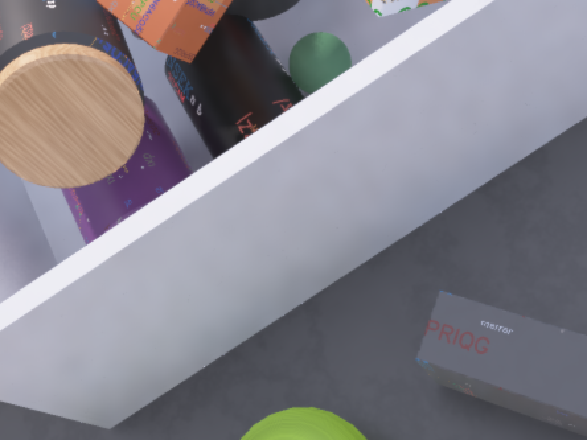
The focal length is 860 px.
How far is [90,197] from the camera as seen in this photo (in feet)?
1.66

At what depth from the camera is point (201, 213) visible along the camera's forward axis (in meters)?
0.39

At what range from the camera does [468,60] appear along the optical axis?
394 millimetres

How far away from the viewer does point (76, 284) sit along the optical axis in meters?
0.38

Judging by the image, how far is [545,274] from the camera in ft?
1.60

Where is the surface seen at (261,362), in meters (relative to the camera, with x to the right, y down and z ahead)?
(-0.020, 0.086, 0.522)

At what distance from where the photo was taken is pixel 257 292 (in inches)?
19.03

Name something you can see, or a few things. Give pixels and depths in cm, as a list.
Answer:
- ball (317,61): 51.7 cm
- box (520,364): 40.9 cm

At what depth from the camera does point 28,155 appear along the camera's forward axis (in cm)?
41.8

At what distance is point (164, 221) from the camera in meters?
0.38

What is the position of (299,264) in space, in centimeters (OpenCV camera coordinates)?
(0.3, 2.5, 48.1)
